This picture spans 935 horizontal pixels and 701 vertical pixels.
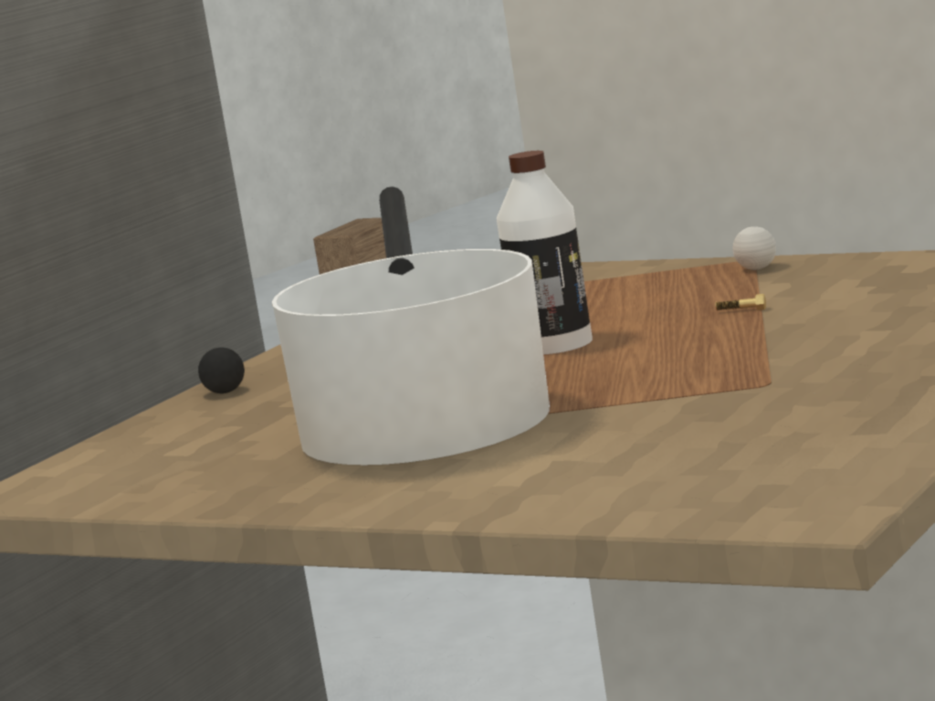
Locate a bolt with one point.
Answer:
[743,303]

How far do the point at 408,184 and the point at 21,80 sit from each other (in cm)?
423.2

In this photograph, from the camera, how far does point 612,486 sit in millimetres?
1590

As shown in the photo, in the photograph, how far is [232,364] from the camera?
200.0 cm

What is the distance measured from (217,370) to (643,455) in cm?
48.6

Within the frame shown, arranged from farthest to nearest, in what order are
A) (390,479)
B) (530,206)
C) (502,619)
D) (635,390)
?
(502,619), (530,206), (635,390), (390,479)

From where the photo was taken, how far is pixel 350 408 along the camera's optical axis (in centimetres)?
172.2

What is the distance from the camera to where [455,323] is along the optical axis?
5.580 ft

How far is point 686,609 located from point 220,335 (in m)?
0.617

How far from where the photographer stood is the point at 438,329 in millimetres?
1698

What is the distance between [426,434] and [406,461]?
0.026 metres

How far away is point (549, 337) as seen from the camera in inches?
77.59

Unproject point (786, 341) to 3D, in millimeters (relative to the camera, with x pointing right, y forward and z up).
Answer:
(258, 1896, 7)

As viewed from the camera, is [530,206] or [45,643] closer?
[530,206]

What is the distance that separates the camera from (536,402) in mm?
1766

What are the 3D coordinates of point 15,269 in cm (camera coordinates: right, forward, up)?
(-42.8, 222.5, 7.7)

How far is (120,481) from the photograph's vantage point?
5.885 ft

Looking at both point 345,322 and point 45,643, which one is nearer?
point 345,322
